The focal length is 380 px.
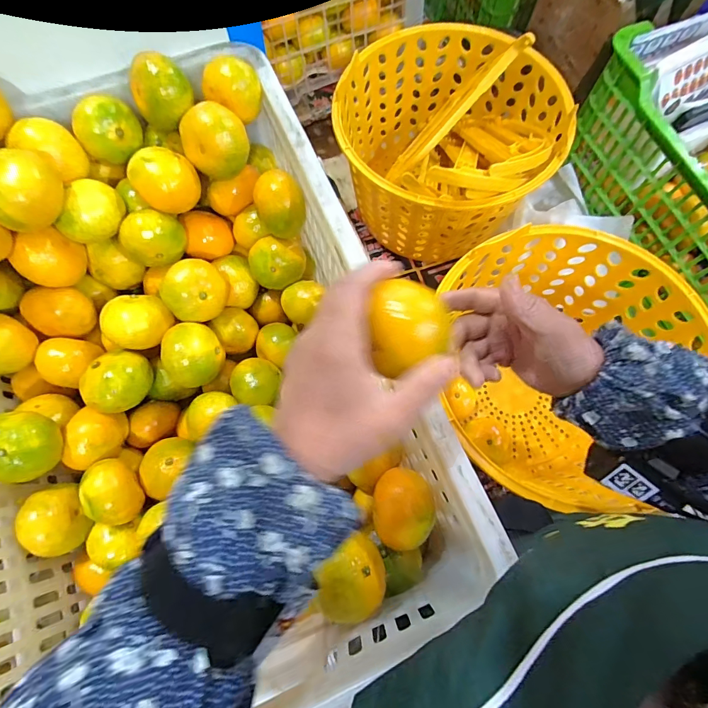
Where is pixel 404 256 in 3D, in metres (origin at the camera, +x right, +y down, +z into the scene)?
(0.090, -0.173, 0.676)

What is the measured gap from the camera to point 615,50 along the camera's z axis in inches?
20.77

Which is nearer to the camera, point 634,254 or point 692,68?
point 634,254

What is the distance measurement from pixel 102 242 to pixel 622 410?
1.674ft

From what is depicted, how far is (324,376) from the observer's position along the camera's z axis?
0.201 meters

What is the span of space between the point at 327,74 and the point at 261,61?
0.352 m

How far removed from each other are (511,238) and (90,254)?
1.614 feet

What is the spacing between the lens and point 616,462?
29.1 cm

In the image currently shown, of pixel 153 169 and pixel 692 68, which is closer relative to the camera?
pixel 153 169

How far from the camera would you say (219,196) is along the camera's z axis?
438 mm

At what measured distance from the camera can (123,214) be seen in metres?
0.399

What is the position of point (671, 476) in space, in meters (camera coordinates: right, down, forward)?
(0.237, 0.092, 0.287)

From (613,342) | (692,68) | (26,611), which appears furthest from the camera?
(692,68)

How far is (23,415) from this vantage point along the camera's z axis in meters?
0.368

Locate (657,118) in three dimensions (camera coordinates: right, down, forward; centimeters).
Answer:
(39.9, -30.9, 50.3)

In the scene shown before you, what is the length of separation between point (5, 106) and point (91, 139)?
0.238 ft

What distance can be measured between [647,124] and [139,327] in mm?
689

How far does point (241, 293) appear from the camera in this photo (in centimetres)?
46.0

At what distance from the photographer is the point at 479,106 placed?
690mm

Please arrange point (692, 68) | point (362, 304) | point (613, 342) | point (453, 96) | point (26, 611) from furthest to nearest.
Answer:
point (453, 96) → point (692, 68) → point (26, 611) → point (613, 342) → point (362, 304)

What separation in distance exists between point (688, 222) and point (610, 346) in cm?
41.1

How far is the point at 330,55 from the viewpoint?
67.2cm
